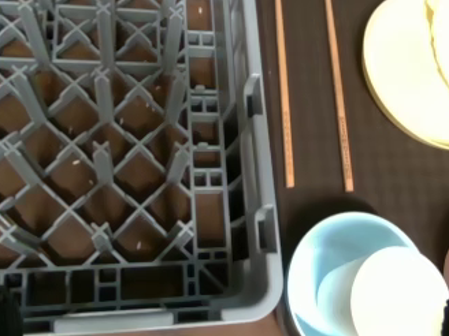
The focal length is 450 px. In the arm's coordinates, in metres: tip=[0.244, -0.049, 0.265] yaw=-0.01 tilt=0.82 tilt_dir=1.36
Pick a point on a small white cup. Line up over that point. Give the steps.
Small white cup: pixel (403, 306)
Spot straight below the gripper: (158, 312)
Gap right in the image ≈ 0.162 m
Gap up in the image ≈ 0.006 m
Image right, in the arm's axes = (cos(yaw), sin(yaw)) = (cos(-0.01), sin(-0.01)) = (1.000, -0.010)
Image up, in the arm's axes = (-sin(yaw), cos(yaw)) = (0.010, 1.000)
Move = gap right × image right + gap up × image up = 0.162 × (1.000, -0.010) + 0.006 × (0.010, 1.000) = (0.162, 0.004) m
Goal = tip + move = (0.244, -0.049) + (0.162, 0.004) = (0.406, -0.045) m
Distance to move = √(0.162² + 0.004²) = 0.162 m
Lined up to begin with (within 0.02 m)? 0.162 ≥ 0.02, so no
